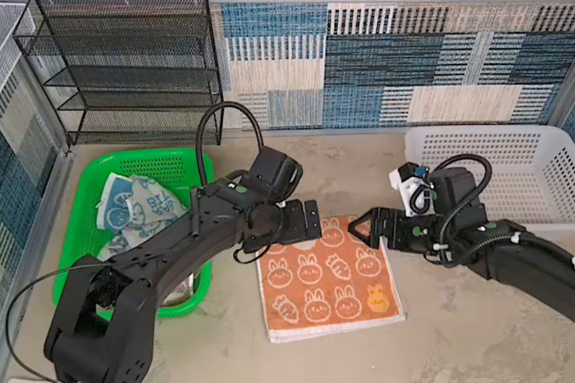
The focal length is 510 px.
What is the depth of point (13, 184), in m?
1.054
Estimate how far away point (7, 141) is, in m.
1.033
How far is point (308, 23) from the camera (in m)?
1.048
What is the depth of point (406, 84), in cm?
117.5
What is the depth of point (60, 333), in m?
0.516
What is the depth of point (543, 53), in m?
1.109
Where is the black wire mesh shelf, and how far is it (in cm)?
(111, 68), 111.4 cm
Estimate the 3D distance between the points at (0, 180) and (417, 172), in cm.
79.6
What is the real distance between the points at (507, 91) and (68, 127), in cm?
104.8
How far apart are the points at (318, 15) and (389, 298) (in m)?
0.577
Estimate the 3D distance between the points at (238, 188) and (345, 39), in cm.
54.2
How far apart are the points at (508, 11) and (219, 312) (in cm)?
82.5
